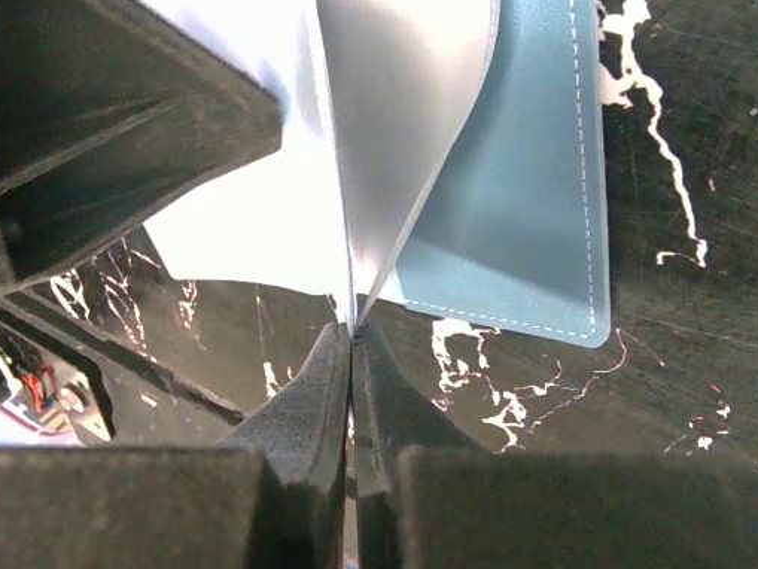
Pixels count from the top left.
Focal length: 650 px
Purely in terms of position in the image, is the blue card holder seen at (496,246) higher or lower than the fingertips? Higher
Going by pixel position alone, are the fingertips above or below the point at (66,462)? Above
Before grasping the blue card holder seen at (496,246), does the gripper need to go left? No
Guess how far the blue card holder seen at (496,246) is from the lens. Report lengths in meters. 0.167 m
